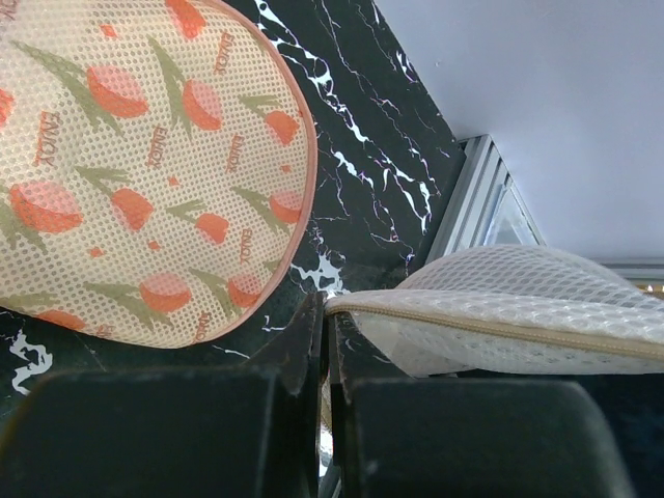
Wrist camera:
Depth reading at the bag seen at (135,166)?
=> 8.2 inches.
Point (466,57) — depth?
=> 17.8 inches.
Camera distance of point (197,100)?
=> 8.9 inches.
Tell me the distance between the camera and point (278,255).
=> 10.7 inches.
